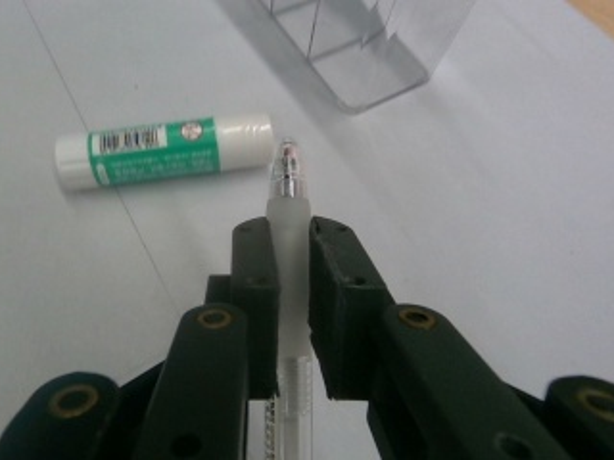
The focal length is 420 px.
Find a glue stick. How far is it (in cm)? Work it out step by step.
Pixel: (215, 144)
Opposite edges: (55, 164), (271, 137)
Size in pixels = sqrt((271 - 55)^2 + (164 - 137)^2) = 218 px
Actual size ≈ 9.6 cm
Distance = focal length * actual size / size in pixels = 420 * 9.6 / 218 = 18.5 cm
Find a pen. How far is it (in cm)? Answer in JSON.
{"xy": [288, 414], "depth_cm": 9.4}
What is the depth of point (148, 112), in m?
0.221
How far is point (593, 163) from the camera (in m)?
0.215
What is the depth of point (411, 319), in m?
0.071
